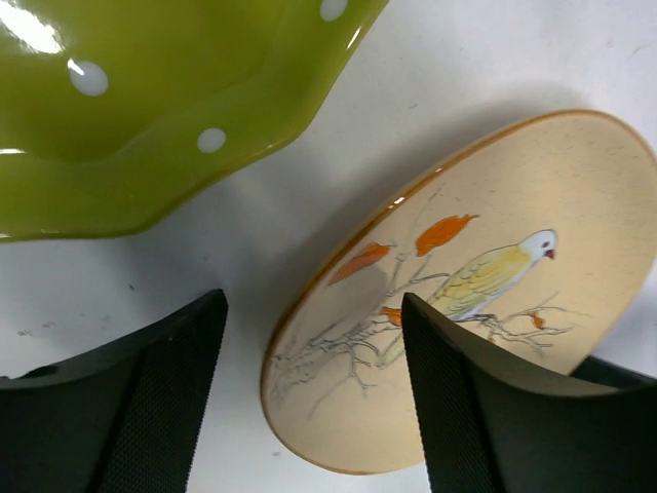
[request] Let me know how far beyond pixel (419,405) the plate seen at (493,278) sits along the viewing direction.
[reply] 6.8 cm.
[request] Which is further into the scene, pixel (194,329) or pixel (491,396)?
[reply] Pixel (194,329).
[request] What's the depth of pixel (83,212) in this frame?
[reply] 10.9 cm.
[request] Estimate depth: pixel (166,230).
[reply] 12.9 cm.
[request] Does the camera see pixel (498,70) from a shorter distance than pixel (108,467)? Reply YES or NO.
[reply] NO.
